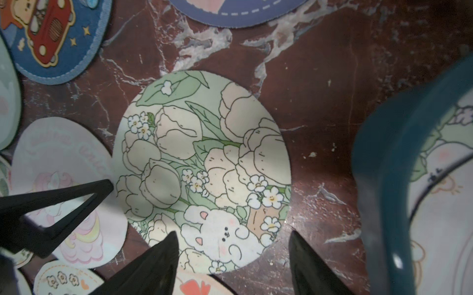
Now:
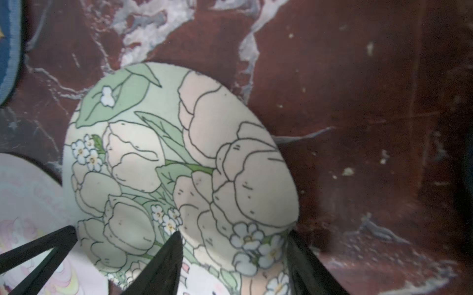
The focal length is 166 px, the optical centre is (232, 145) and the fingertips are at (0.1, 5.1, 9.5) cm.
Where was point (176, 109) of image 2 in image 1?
[217, 104]
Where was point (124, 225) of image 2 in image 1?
[156, 183]
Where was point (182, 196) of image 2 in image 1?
[213, 161]
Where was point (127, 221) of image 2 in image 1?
[160, 180]
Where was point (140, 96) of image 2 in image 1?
[192, 91]
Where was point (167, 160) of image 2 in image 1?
[204, 137]
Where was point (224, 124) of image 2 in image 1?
[251, 118]
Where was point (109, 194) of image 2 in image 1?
[150, 158]
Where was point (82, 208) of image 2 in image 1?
[126, 166]
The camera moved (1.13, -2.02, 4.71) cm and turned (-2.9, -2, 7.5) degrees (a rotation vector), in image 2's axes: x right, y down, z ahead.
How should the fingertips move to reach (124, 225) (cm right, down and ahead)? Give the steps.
Match in image 1: (156, 183)
Lens distortion: small
With the camera's turn undone = (156, 183) rotated by (2.9, 2, -7.5) degrees = (169, 183)
Shift in x = 169 - 124 = 45 px
Pixels from centre = 169 - 232 = -63 px
Depth = (focal length * move right - pixels from centre * move ahead) / shift = (166 * 1.13 - (-63) * 4.71) / 45 = (187.58 - (-296.73)) / 45 = 484.31 / 45 = 10.8 cm
Right of the camera ~ -7.0 cm
Down from the camera ~ 4.9 cm
Offset = (right, down, depth) - fingertips = (-7.0, 4.9, 10.8) - (0.1, 5.1, 9.5) = (-7.1, -0.2, 1.3) cm
Between the fingers? no
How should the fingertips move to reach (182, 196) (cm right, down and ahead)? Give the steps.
Match in image 1: (213, 161)
Lens distortion: small
With the camera's turn undone = (213, 161) rotated by (2.9, 2, -7.5) degrees = (221, 154)
Shift in y = 154 - 196 = -42 px
Pixels from centre = 154 - 145 = 9 px
Depth = (focal length * move down - pixels from centre * move ahead) / shift = (166 * (-2.02) - 9 * 4.71) / (-42) = (-335.32 - 42.39) / (-42) = -377.71 / (-42) = 9.0 cm
Right of the camera ~ -2.7 cm
Down from the camera ~ 2.6 cm
Offset = (right, down, depth) - fingertips = (-2.7, 2.6, 9.0) - (0.1, 5.1, 9.5) = (-2.8, -2.5, -0.5) cm
Between the fingers? no
